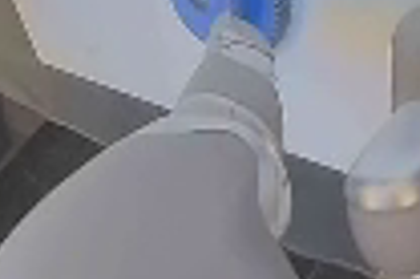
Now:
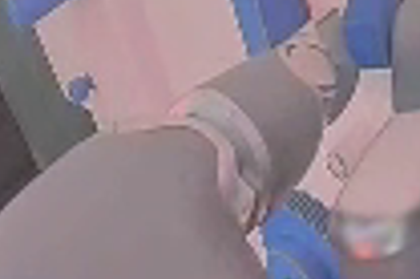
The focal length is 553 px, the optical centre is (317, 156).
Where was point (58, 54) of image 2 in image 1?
out of view
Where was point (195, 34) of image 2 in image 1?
out of view
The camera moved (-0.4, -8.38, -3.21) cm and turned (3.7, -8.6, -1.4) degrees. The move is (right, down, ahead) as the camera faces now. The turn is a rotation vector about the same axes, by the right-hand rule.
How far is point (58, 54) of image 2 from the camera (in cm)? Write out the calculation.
Same point in image 1: out of view, so can't triangulate
Estimated depth ≈ 33.4 cm
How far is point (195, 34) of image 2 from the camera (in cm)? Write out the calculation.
Same point in image 1: out of view, so can't triangulate
Estimated depth ≈ 22.8 cm
